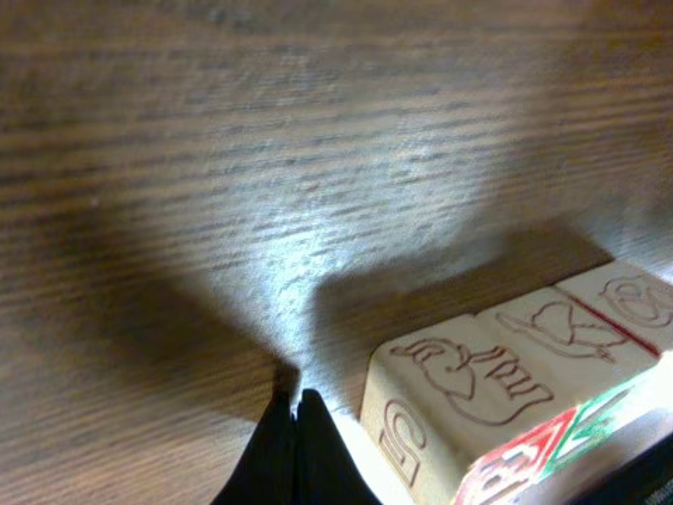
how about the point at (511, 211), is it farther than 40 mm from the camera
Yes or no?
yes

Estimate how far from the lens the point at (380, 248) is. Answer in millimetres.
Close to 85 mm.

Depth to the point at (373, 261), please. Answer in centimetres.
8.6 cm, roughly.

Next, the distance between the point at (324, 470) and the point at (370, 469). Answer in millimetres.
Approximately 74 mm.

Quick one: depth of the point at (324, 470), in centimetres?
Estimated at 6.4 cm.

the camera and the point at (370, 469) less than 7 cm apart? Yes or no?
no

